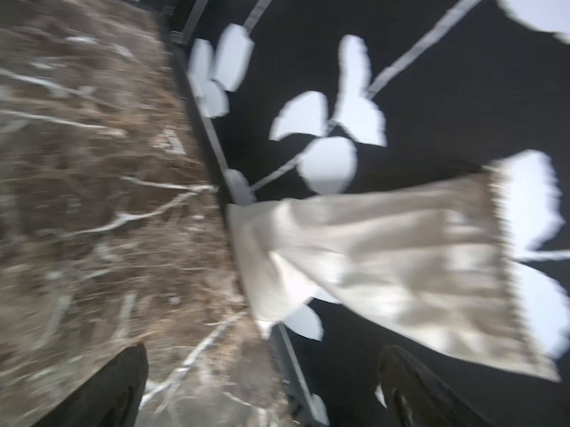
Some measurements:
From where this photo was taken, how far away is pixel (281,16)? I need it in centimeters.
About 33.6 cm
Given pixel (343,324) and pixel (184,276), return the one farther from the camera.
Pixel (343,324)
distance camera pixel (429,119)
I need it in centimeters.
About 25.7 cm
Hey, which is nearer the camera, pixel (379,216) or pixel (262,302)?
Pixel (379,216)
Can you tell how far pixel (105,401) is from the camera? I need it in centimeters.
About 6.4 cm
